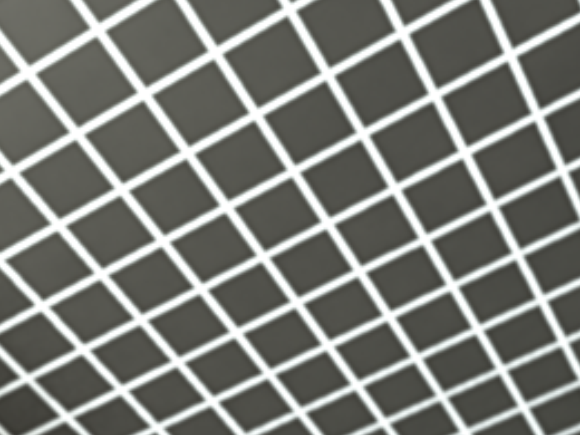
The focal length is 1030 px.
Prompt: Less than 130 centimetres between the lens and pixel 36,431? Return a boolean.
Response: true

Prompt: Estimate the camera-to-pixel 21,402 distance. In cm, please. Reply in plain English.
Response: Approximately 50.0 centimetres.

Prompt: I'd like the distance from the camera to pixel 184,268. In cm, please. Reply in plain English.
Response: Roughly 46.7 centimetres.

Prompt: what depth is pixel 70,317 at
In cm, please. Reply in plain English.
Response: I'd estimate 47.4 centimetres.

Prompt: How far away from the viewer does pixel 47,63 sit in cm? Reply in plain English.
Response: I'd say 39.9 centimetres.

